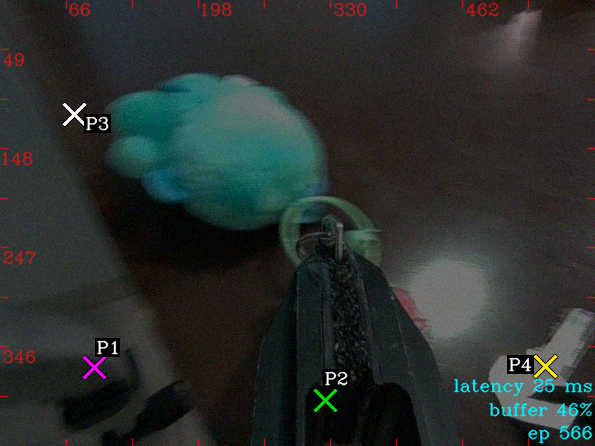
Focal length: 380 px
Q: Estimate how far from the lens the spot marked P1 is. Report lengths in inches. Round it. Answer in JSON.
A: {"estimate_in": 18}
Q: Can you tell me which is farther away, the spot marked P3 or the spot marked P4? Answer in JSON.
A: {"estimate": "spot marked P3"}
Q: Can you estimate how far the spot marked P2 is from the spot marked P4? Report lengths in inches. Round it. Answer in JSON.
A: {"estimate_in": 5}
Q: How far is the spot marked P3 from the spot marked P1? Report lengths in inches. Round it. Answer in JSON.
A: {"estimate_in": 14}
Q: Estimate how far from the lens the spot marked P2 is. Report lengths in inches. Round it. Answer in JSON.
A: {"estimate_in": 3}
